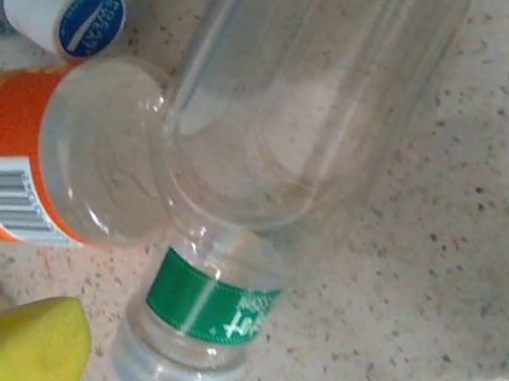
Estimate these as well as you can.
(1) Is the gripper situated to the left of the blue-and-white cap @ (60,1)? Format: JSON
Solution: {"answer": false}
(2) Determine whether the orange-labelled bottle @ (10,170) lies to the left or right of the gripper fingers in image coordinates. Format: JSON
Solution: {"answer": "left"}
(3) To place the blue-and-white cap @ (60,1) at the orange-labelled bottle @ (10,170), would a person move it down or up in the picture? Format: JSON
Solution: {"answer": "down"}
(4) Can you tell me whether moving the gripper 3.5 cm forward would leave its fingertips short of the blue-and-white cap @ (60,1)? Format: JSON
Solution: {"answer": true}
